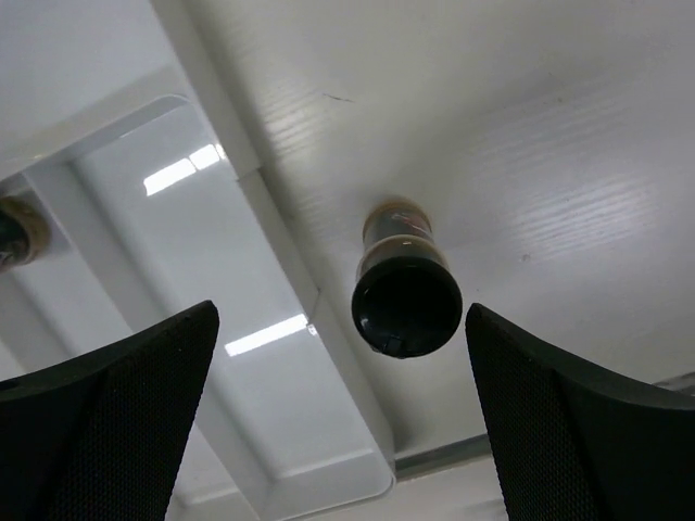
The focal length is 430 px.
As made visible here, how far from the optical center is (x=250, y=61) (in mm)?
224

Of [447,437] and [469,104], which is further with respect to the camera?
[447,437]

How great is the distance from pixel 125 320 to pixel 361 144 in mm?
172

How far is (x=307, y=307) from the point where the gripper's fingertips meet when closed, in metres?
0.09

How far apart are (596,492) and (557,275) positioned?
0.676 ft

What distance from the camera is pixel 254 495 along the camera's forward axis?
0.963ft

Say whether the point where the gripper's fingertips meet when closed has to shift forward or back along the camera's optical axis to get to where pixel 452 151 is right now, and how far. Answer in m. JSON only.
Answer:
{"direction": "forward", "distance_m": 0.086}

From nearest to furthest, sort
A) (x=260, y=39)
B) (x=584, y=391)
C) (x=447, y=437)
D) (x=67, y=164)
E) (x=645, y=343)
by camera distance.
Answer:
(x=584, y=391), (x=260, y=39), (x=67, y=164), (x=645, y=343), (x=447, y=437)

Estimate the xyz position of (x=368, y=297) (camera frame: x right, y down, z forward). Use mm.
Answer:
(4, 15, 154)

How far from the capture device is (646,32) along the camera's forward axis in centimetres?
21.0

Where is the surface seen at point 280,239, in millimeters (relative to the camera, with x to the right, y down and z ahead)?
(-42, -10, 235)

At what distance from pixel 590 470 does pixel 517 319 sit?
0.21 m

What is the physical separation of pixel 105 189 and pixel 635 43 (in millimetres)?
297

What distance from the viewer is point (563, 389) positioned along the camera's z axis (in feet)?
0.26

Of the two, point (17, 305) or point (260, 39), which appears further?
point (17, 305)

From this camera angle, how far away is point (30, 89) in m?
0.23

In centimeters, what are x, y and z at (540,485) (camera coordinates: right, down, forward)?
(3.8, 4.8, 8.8)

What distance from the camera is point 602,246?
0.25 meters

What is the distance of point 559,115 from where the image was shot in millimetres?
226

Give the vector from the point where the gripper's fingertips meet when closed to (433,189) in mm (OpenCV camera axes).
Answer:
(49, -58, 94)

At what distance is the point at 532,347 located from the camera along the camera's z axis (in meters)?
0.10

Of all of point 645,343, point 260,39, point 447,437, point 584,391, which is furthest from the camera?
point 447,437

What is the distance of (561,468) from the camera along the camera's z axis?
7.9 centimetres

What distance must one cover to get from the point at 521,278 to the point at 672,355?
115 millimetres

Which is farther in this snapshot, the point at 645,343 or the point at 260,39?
the point at 645,343

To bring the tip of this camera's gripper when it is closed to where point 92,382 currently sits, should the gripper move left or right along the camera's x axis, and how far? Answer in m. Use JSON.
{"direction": "left", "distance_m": 0.044}

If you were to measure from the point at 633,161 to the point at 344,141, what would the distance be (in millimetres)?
159
